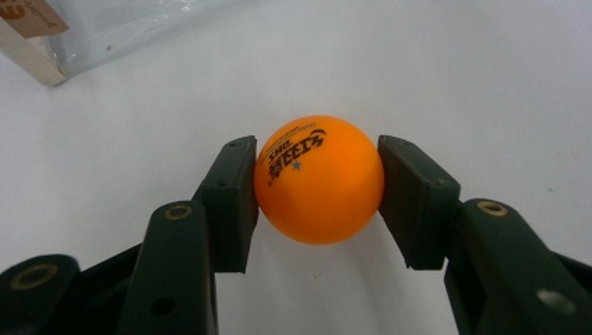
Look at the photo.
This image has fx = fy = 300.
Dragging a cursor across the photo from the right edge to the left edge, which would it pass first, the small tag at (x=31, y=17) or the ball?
the ball
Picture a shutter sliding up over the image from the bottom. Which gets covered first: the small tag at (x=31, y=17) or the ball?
the ball
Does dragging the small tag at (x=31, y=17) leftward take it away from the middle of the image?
yes
